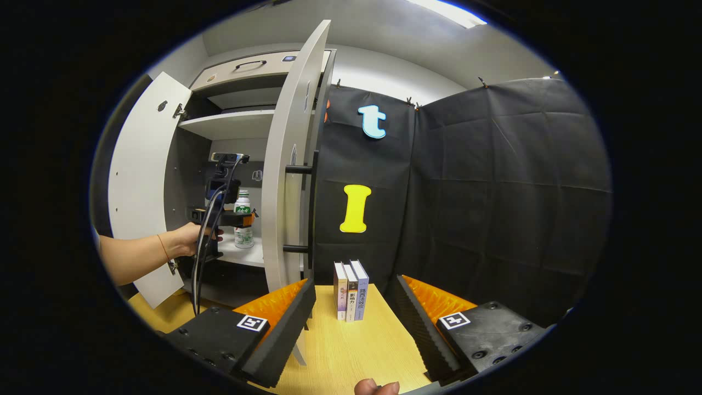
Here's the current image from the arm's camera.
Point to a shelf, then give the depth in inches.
(230, 124), 16.6in

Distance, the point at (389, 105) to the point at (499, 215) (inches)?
43.4

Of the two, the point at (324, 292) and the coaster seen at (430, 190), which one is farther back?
no coaster in this image

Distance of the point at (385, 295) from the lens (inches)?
47.7

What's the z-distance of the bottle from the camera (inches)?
18.6

